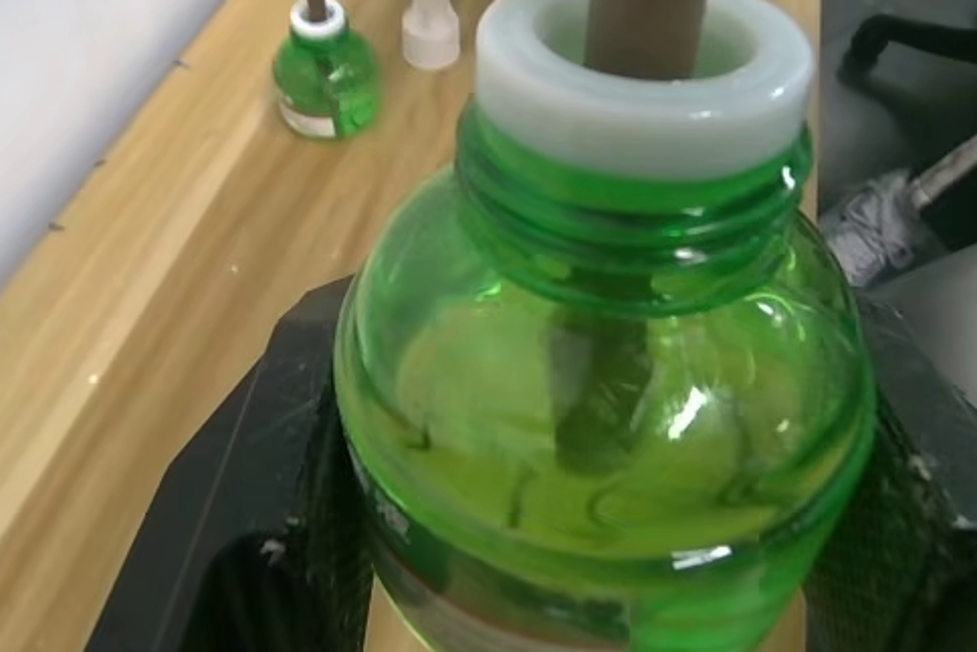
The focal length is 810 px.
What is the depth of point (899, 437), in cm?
6.4
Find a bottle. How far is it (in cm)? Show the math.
Position in the image: (323, 71)
Edges: (281, 47), (368, 47)
Apparent span = 368 − 281 = 87 px
Real span ≈ 3.5 cm
Distance from the camera = focal length × real span ÷ apparent span = 810 × 3.5 ÷ 87 = 32.6 cm
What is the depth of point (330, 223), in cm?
31.5
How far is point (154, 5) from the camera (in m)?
0.359
